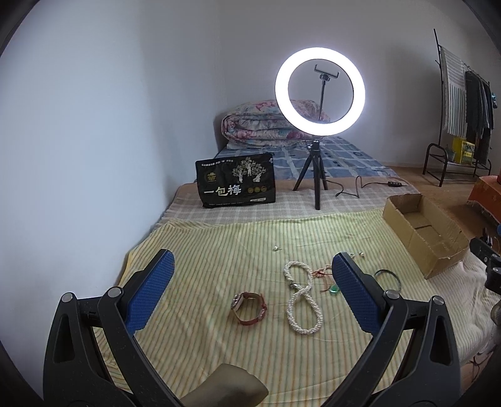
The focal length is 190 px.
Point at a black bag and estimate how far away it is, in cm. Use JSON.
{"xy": [244, 180], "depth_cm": 57.4}
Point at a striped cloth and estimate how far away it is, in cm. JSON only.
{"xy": [192, 334], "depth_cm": 24.0}
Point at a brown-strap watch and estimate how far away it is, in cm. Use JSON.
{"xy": [239, 298], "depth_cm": 28.7}
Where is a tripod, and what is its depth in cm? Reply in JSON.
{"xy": [319, 172], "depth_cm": 54.9}
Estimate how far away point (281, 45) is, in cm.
128.5
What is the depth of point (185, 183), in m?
0.724
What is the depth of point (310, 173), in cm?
82.8
